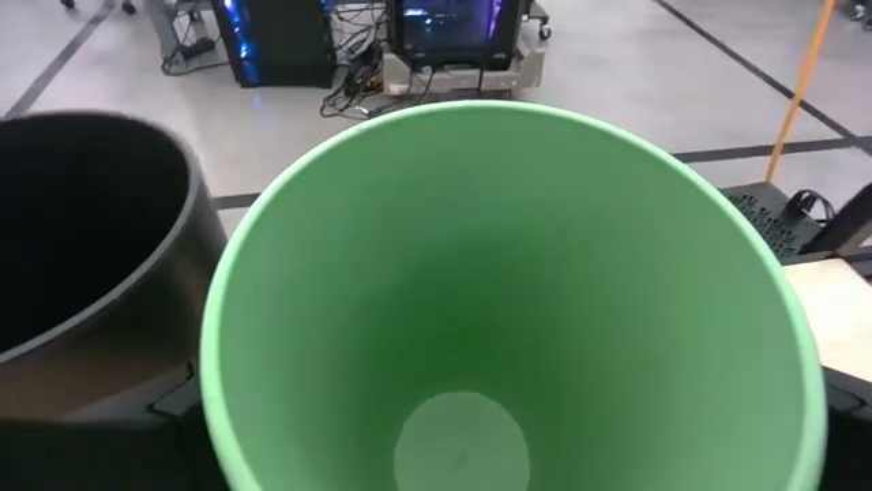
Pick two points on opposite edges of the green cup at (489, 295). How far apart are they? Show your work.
Actual span ~ 8.9 cm
Edge pixels: (209, 295), (793, 295)
Span in pixels = 793 - 209 = 584 px
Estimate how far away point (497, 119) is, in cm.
9.2
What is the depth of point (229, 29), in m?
1.773
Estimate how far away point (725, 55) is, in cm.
249.9
